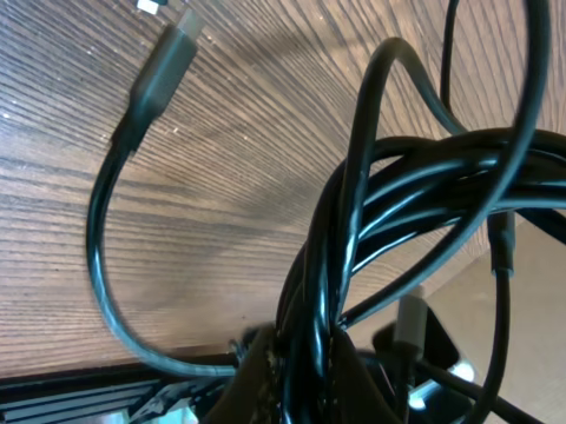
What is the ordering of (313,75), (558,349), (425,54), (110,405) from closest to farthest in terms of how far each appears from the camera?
1. (313,75)
2. (425,54)
3. (110,405)
4. (558,349)

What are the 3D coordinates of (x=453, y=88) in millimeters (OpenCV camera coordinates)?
(134, -97, 291)

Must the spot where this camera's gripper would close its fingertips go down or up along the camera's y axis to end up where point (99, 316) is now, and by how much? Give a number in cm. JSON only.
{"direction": "down", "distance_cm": 4.3}

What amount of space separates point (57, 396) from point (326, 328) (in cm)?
31.8

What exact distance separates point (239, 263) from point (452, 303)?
706 millimetres

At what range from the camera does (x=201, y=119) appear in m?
0.202

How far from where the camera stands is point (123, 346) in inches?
13.36

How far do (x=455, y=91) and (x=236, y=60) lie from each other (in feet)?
0.638

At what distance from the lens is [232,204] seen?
10.51 inches

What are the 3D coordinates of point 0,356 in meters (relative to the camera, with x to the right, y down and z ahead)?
(-0.189, 0.097, 0.269)

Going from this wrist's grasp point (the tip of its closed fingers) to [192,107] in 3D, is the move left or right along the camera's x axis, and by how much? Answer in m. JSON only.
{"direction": "left", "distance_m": 0.051}

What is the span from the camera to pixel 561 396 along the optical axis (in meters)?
0.708

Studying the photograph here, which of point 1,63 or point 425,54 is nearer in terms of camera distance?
point 1,63

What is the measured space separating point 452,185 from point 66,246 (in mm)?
213

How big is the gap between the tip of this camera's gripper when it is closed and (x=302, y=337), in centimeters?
1.3

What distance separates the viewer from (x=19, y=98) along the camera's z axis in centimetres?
15.5

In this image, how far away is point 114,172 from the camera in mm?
201

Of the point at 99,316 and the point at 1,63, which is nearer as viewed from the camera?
the point at 1,63

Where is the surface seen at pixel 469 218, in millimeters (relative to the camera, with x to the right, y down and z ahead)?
(43, 1, 85)

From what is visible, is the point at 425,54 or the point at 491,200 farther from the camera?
the point at 425,54

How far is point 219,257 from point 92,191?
0.411ft

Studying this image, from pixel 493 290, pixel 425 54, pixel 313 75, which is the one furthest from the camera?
pixel 493 290

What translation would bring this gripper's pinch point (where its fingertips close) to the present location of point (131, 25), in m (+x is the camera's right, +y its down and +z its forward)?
(-0.065, -0.107, 0.058)

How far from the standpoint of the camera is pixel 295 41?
0.194 m

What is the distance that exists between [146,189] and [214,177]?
1.56 inches

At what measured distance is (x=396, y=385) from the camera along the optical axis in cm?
19.8

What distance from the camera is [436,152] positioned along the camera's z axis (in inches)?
3.41
